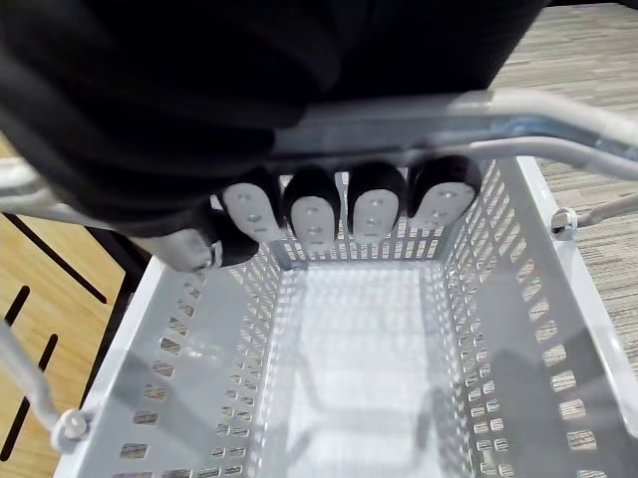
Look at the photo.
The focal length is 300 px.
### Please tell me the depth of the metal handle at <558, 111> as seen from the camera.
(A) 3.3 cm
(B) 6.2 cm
(B)

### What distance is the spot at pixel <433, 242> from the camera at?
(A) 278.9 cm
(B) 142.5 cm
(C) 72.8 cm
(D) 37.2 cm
(D)

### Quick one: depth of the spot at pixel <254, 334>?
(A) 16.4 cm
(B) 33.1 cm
(B)

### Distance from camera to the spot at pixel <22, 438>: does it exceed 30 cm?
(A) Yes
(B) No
(A)

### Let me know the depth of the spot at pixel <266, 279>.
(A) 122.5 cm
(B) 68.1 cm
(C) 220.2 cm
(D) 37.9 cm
(D)

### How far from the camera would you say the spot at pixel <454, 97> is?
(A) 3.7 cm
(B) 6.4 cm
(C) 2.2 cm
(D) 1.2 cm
(B)

